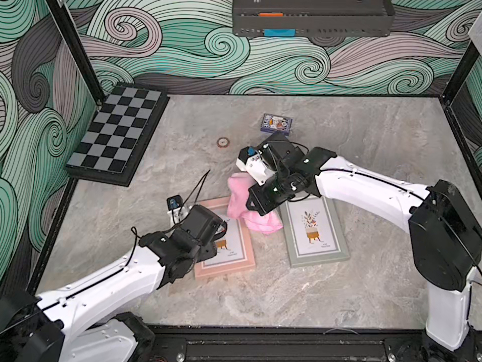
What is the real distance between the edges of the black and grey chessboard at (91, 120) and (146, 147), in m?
0.205
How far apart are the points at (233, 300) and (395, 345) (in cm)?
35.6
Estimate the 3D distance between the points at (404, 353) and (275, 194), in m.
0.412
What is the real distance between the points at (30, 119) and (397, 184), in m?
0.855
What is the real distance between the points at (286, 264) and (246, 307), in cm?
13.4
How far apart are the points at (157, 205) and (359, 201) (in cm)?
59.4
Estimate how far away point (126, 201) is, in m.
0.986
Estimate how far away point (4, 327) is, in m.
0.421
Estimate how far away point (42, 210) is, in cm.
95.9
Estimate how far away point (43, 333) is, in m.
0.413
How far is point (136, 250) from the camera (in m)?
0.577
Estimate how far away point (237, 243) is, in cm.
90.4
